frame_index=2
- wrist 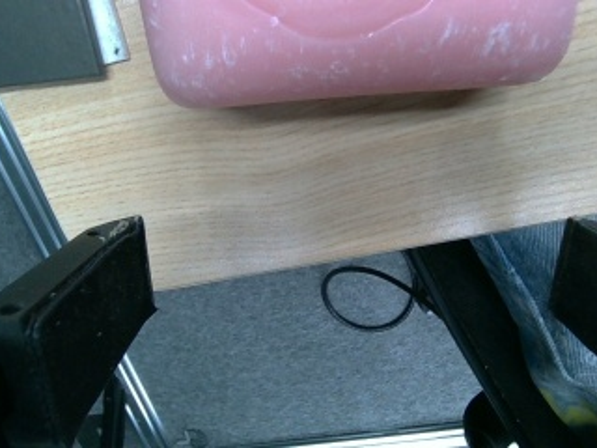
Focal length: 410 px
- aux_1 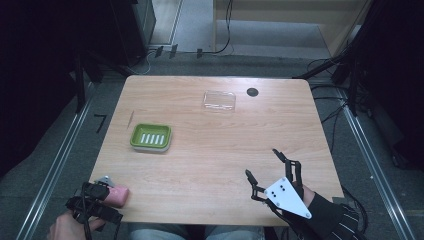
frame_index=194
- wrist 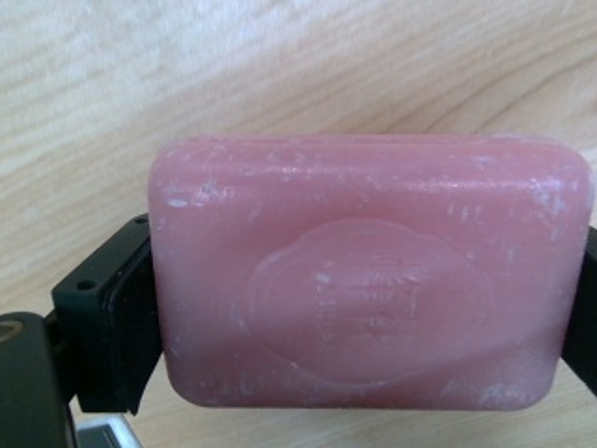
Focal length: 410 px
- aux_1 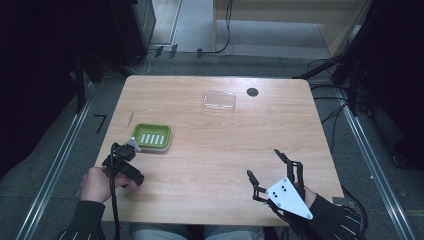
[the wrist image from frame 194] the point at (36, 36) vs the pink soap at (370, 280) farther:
the point at (36, 36)
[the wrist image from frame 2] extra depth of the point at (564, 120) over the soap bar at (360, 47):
26mm
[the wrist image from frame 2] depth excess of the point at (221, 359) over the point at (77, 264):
835mm
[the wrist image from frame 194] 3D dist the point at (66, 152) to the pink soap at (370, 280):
94mm
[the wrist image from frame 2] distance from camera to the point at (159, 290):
129mm
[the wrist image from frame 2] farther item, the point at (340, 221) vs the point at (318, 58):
the point at (340, 221)
